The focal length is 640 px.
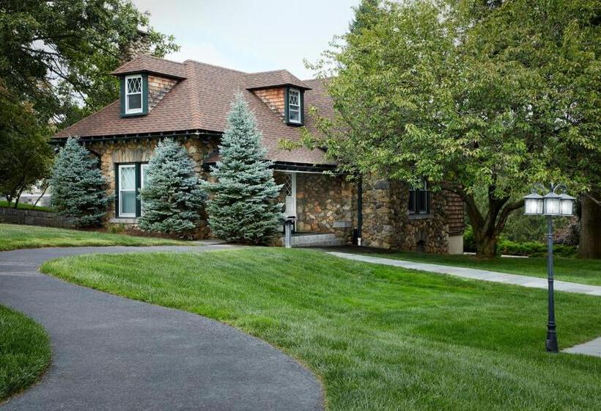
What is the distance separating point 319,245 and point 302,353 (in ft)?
52.3

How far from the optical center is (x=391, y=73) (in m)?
17.4

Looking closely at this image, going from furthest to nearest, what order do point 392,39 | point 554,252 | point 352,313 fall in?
point 554,252 > point 392,39 > point 352,313

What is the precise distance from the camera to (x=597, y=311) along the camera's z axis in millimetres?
11922

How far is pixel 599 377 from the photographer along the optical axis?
754 cm

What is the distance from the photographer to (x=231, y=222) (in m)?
19.3

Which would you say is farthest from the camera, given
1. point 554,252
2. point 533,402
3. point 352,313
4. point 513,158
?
point 554,252

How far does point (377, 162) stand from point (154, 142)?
25.2ft

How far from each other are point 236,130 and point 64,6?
11.7 m

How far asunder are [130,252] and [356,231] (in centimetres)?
1138

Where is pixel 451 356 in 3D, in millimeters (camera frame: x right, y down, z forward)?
(1722, 1722, 7340)

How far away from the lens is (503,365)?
7.43 metres

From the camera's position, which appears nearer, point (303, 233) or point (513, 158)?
point (513, 158)

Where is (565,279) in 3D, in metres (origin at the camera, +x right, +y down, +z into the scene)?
(6.56, 1.84, 15.89)

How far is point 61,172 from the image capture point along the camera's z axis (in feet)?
72.0

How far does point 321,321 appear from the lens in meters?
9.12

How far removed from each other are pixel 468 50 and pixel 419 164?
3.65 m

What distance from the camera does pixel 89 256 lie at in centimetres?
1218

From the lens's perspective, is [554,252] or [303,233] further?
[554,252]

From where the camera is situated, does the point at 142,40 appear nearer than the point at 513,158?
No

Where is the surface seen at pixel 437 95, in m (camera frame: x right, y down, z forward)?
(3.56, -2.84, 16.61)

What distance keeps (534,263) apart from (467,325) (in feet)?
36.3

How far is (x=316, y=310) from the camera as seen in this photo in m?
10.7
